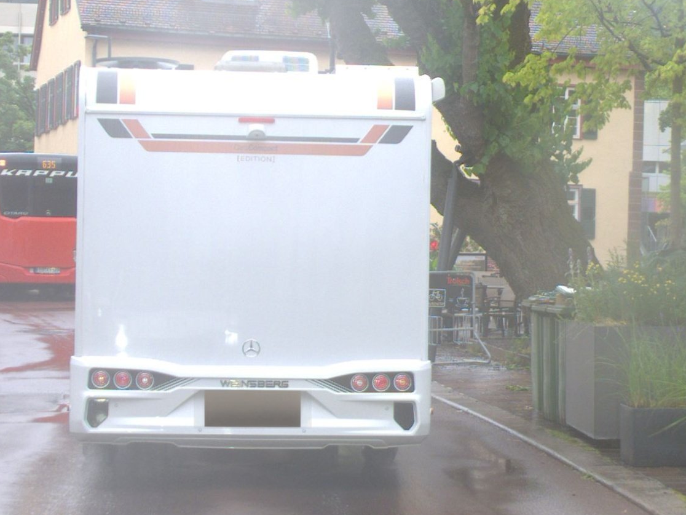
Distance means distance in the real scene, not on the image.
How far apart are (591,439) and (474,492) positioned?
132 inches

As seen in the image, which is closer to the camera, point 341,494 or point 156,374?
point 156,374

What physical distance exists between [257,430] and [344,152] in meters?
1.75

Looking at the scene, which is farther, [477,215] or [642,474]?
[477,215]

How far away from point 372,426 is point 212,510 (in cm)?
109

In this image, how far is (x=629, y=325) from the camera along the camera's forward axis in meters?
15.5

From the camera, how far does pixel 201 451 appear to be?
1277 centimetres

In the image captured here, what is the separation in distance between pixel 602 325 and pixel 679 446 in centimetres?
183

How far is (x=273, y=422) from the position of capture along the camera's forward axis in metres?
12.7

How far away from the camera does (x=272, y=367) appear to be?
12.8 metres

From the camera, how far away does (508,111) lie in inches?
965

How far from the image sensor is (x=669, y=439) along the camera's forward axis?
14143 millimetres

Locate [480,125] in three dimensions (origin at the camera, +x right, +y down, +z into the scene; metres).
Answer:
(1.67, -1.58, 25.55)

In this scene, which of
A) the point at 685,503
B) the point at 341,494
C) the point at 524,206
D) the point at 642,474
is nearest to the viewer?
the point at 685,503

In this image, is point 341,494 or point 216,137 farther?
point 341,494

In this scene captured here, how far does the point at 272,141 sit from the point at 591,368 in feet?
14.8

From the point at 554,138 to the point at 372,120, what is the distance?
519 inches

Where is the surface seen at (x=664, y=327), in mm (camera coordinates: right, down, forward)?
(2373, 512, 15515)

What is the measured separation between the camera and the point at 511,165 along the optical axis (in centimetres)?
2506

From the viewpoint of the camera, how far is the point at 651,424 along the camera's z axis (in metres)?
14.1

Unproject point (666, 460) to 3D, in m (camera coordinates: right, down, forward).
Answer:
(2.18, 1.36, 14.11)

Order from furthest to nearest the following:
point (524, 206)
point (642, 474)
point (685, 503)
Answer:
point (524, 206)
point (642, 474)
point (685, 503)

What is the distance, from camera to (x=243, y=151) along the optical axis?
41.9ft
